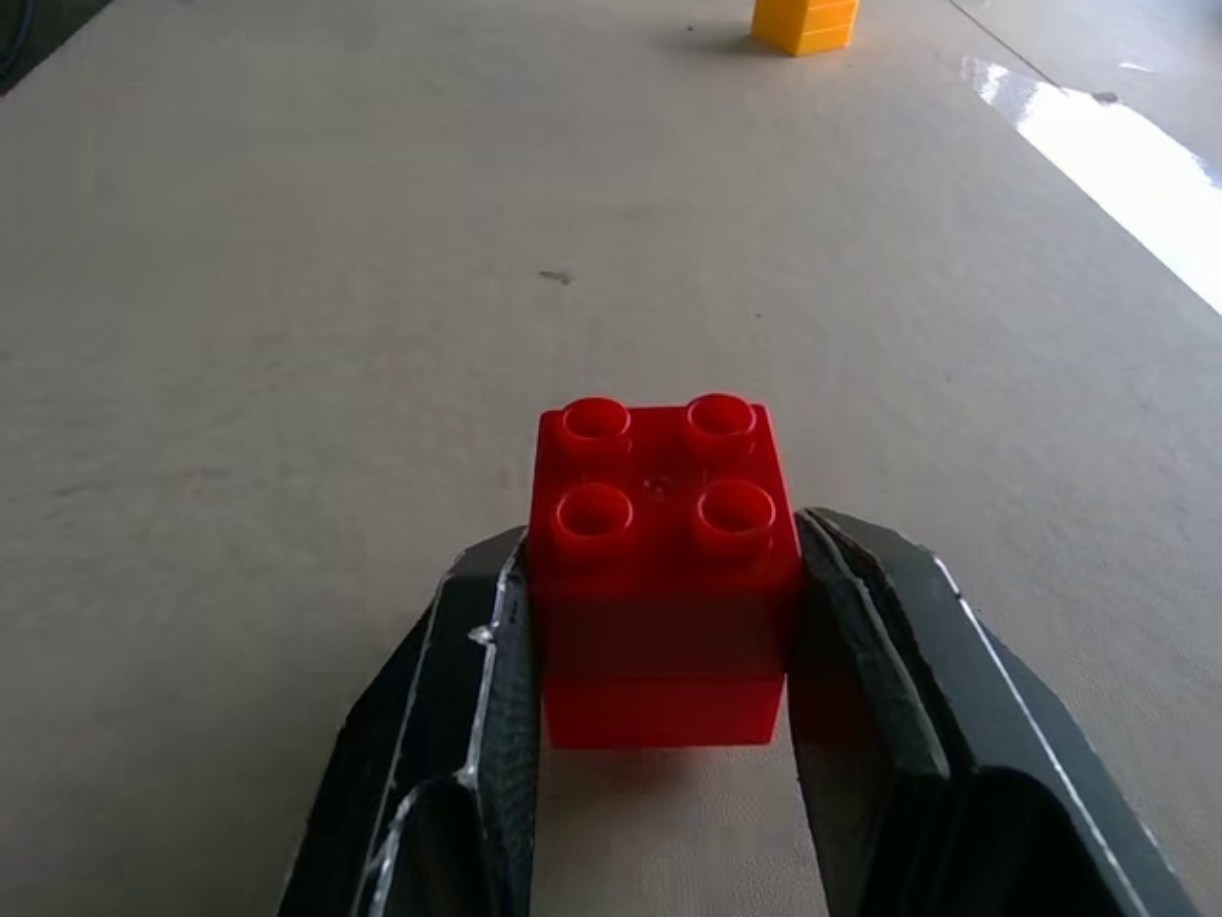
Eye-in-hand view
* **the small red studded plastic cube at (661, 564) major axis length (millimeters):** 45
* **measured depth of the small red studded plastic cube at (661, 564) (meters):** 0.082
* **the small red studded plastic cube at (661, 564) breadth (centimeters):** 2.8
